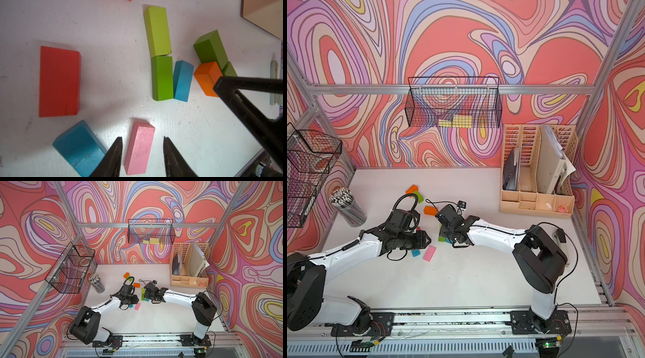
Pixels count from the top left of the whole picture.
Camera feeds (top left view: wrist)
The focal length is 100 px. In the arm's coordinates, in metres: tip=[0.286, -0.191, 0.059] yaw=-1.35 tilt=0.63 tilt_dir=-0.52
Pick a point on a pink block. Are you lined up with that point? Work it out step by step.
Pink block: pixel (139, 150)
Spot straight below the gripper: (127, 125)
Error right in the picture ~ 0.013 m
Error up in the picture ~ -0.030 m
Picture right, in the arm's axes = (cos(yaw), sin(yaw)) = (cos(-1.35), sin(-1.35)) = (0.219, -0.976)
Picture up, in the arm's axes = (-sin(yaw), cos(yaw)) = (0.976, 0.219)
Move = error right * picture right + error up * picture up = 0.013 * (0.219, -0.976) + (-0.030) * (0.976, 0.219) = (-0.026, -0.019) m
Goal = tip + move = (0.286, -0.191) + (-0.026, -0.019) = (0.260, -0.210) m
Length of the move = sqrt((-0.026)**2 + (-0.019)**2) = 0.032 m
Lined up (within 0.02 m)? 0.032 >= 0.02, so no
